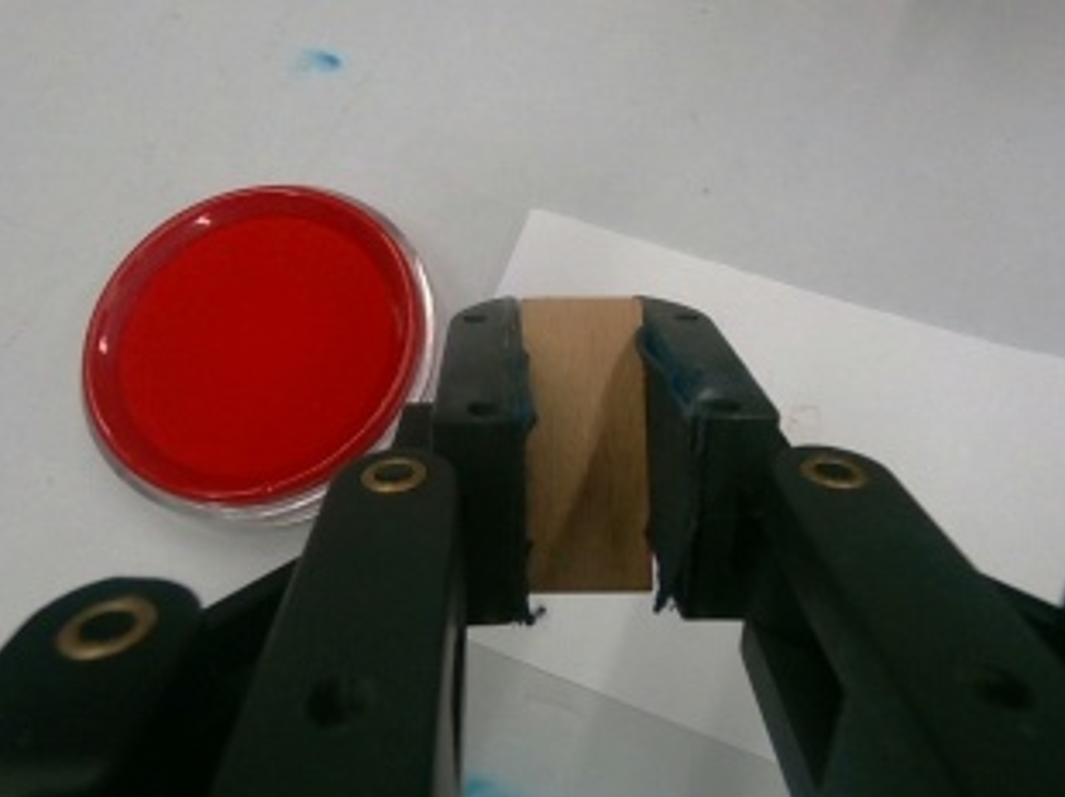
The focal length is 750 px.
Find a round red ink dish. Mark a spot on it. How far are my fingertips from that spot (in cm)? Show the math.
Where the fingertips would meet: pixel (569, 380), depth ~ 10.8 cm
Round red ink dish: pixel (259, 352), depth ~ 16.3 cm
Ahead = object depth - fingertip depth = 16.3 - 10.8 = 5.5 cm
Right of the fingertips ~ -6.5 cm
Down from the fingertips ~ -0.9 cm
Total distance = sqrt(ahead**2 + right**2 + down**2) = sqrt(5.5**2 + (-6.5)**2 + (-0.9)**2) = 8.6 cm
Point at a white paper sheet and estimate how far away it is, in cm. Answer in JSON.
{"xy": [908, 448], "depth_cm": 15.9}
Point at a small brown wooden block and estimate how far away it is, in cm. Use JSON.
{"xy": [585, 451], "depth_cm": 9.8}
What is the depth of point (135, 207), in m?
0.194
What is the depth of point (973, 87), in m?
0.187
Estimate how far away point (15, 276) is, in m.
0.189
